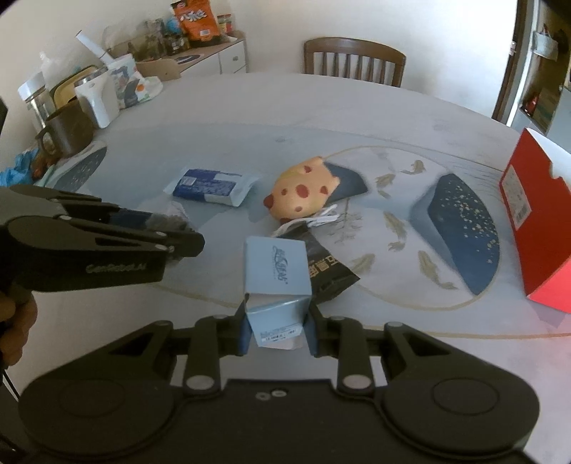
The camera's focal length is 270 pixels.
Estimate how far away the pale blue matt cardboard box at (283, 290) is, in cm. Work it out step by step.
Real size ≈ 2.8 cm
Endpoints: (244, 291), (311, 290)
Size in the image = √((311 - 244)² + (291 - 290)²) = 67 px
Depth = focal length · real size / size in the image = 270 · 2.8 / 67 = 11.3 cm
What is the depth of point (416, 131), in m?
0.386
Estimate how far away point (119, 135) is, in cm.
43.3
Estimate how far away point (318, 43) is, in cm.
90.7
